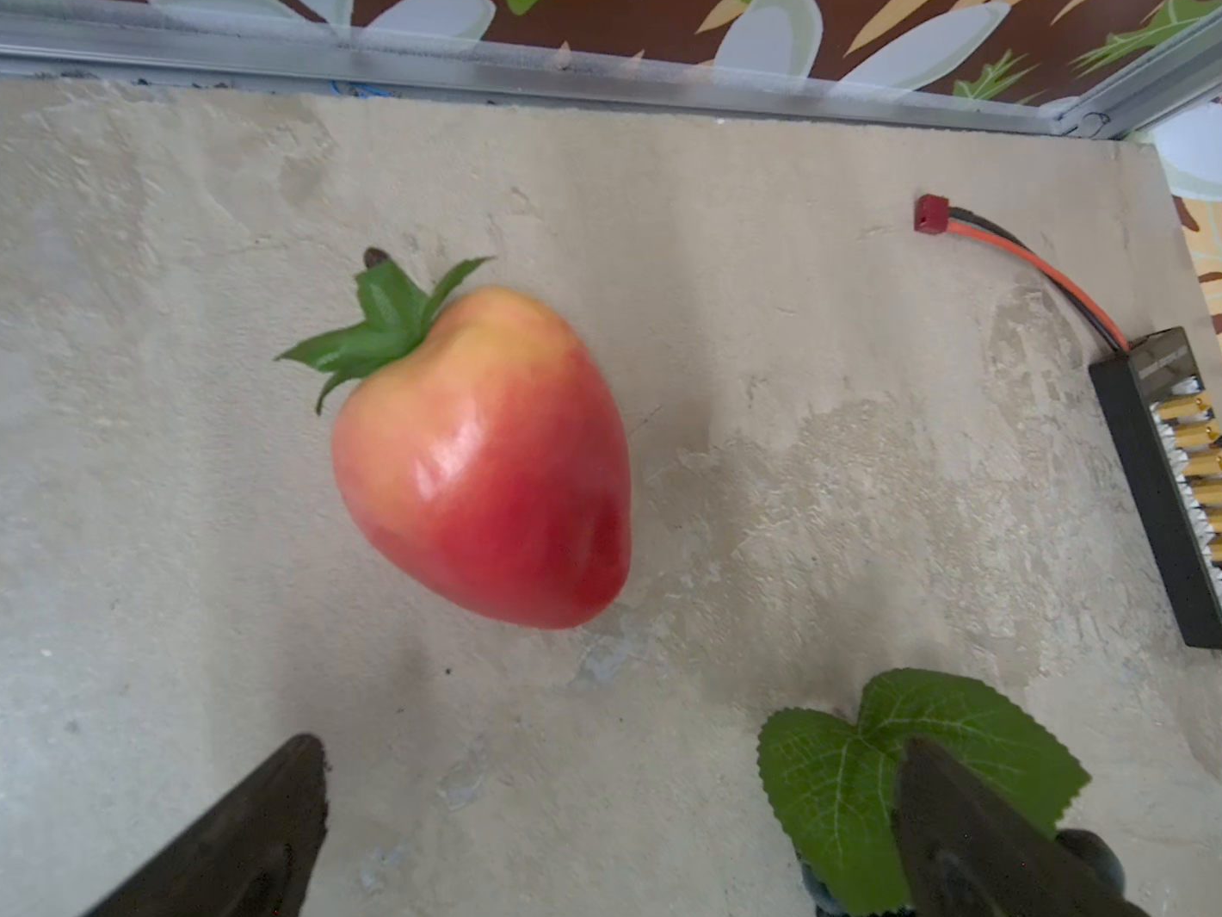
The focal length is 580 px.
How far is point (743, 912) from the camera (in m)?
0.164
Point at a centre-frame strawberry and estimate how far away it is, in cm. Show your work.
Pixel: (485, 461)
Edge pixels: (384, 554), (571, 327)
Size in pixels = sqrt((571 - 384)^2 + (554 - 327)^2) = 294 px
Actual size ≈ 5.6 cm
Depth = focal length * actual size / size in pixels = 580 * 5.6 / 294 = 11.0 cm
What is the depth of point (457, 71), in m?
0.223
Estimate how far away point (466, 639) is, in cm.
14.5
